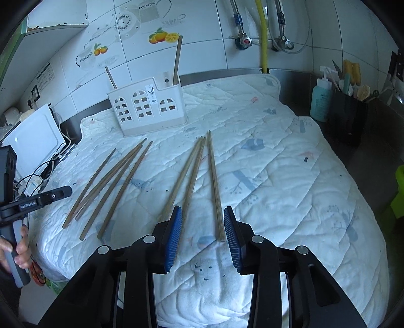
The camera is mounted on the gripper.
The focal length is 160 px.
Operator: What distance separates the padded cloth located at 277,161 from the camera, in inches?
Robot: roughly 9 inches
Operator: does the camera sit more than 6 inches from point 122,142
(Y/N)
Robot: Y
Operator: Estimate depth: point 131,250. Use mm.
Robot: roughly 64 millimetres
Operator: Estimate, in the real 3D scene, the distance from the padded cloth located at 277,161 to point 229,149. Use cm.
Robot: roughly 9 centimetres
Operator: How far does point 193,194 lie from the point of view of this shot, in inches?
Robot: roughly 8 inches
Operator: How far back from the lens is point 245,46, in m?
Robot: roughly 0.31 metres
